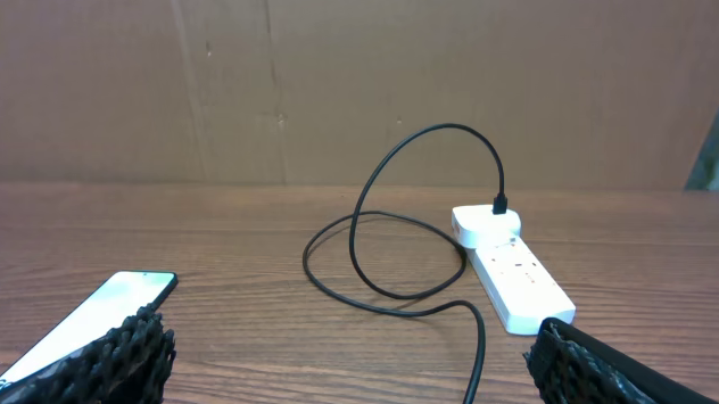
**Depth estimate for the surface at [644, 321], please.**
Approximately 343 millimetres

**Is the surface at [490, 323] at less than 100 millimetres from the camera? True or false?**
False

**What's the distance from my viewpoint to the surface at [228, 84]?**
Approximately 582 millimetres

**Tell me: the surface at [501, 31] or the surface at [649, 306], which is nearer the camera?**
The surface at [649, 306]

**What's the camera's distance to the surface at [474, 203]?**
Approximately 568 millimetres

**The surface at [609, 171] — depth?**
Approximately 597 millimetres

